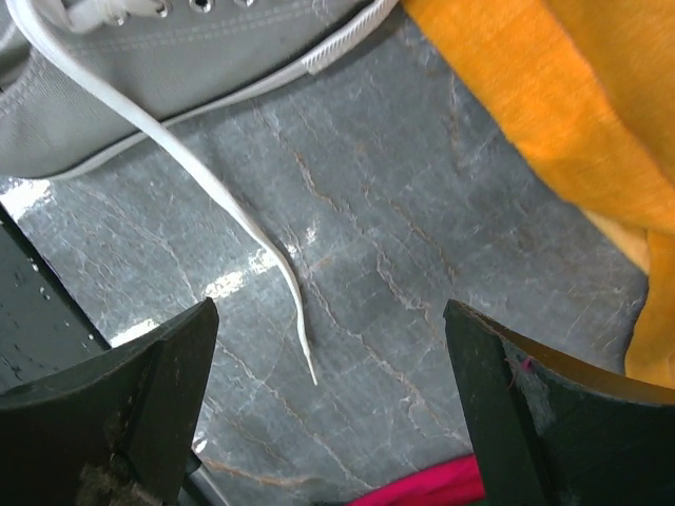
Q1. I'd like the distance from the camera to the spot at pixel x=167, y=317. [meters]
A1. I'd estimate 0.253 meters.

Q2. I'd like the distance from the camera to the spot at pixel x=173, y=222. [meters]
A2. I'd estimate 0.235 meters.

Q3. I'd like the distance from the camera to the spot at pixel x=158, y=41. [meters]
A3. I'd estimate 0.163 meters.

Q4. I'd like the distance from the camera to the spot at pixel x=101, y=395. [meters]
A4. I'd estimate 0.076 meters.

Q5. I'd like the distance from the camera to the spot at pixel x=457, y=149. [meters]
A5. I'd estimate 0.212 meters.

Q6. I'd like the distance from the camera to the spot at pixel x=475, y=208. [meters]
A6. I'd estimate 0.221 meters.

